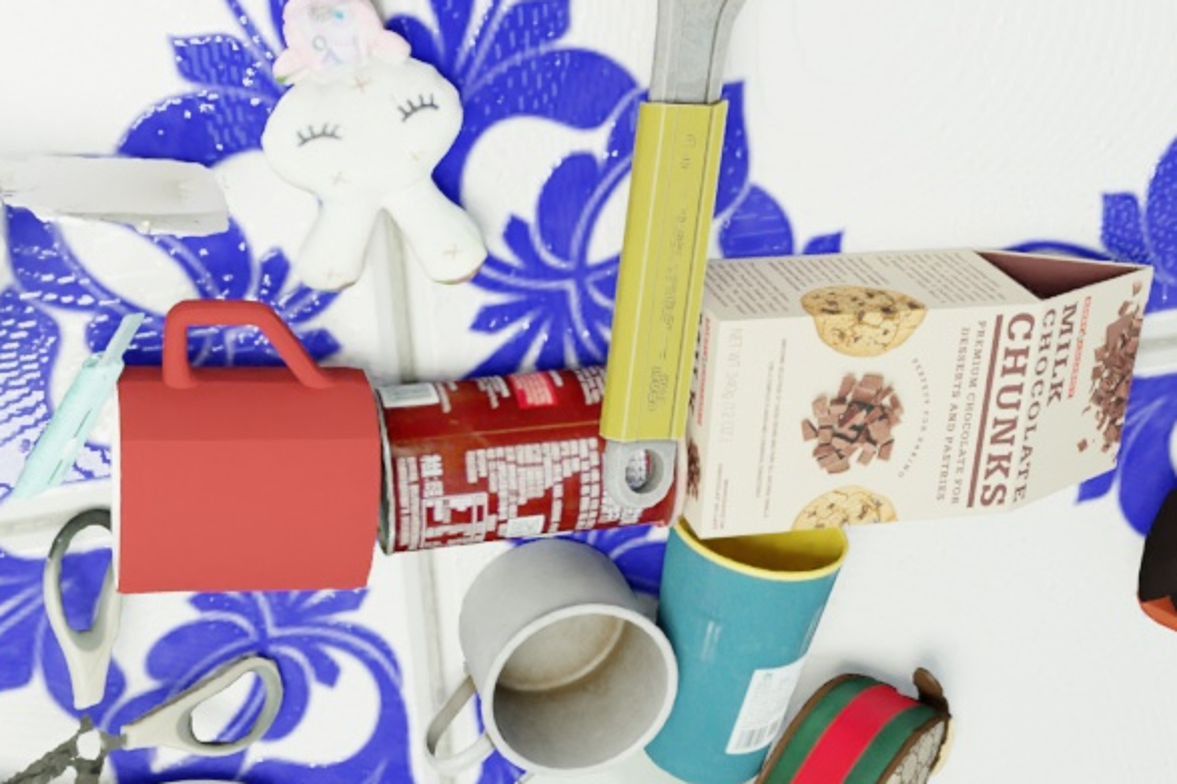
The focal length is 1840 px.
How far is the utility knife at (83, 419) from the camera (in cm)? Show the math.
Edges: (137, 312), (24, 501)
Physical size parallel to the image plane ≈ 8.2 cm
Apparent size = √((137 - 24)² + (501 - 312)²) = 220 px
Distance from the camera = focal length · physical size / apparent size = 1840 · 8.2 / 220 = 68.6 cm
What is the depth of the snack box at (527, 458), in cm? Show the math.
Edges: (382, 518), (677, 490)
Physical size parallel to the image plane ≈ 12.1 cm
Apparent size = √((677 - 382)² + (518 - 490)²) = 296 px
Distance from the camera = focal length · physical size / apparent size = 1840 · 12.1 / 296 = 75.2 cm
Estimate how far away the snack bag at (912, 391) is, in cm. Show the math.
Edges: (689, 400), (1131, 379)
Physical size parallel to the image plane ≈ 18.7 cm
Apparent size = √((1131 - 689)² + (400 - 379)²) = 442 px
Distance from the camera = focal length · physical size / apparent size = 1840 · 18.7 / 442 = 77.8 cm
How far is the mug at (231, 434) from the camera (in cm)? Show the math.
Edges: (248, 301), (248, 591)
Physical size parallel to the image plane ≈ 11.2 cm
Apparent size = 591 - 301 = 290 px
Distance from the camera = focal length · physical size / apparent size = 1840 · 11.2 / 290 = 71.1 cm
